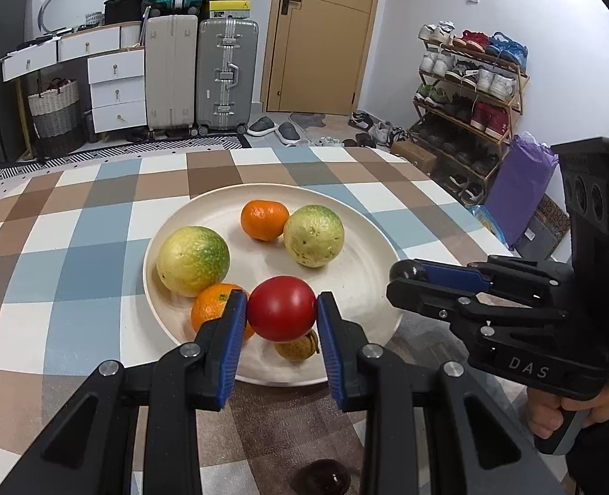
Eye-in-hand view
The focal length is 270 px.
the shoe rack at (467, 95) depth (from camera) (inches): 56.6
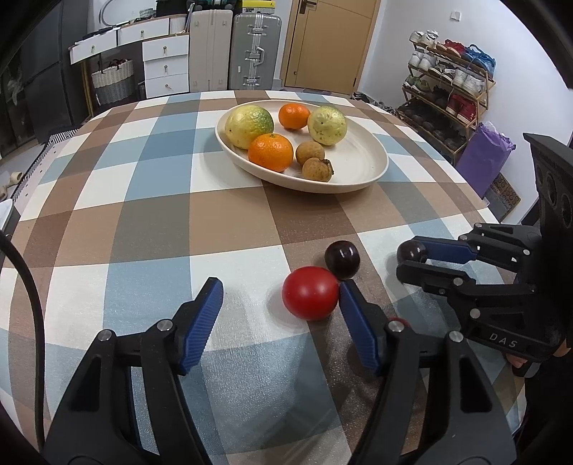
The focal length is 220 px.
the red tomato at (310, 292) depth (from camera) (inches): 4.8
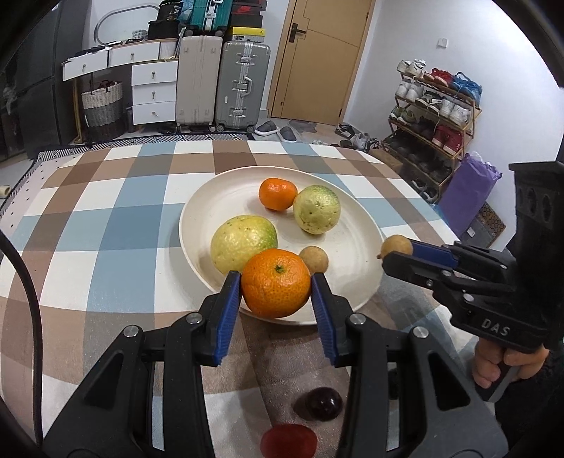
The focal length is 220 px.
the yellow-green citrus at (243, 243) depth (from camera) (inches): 6.4
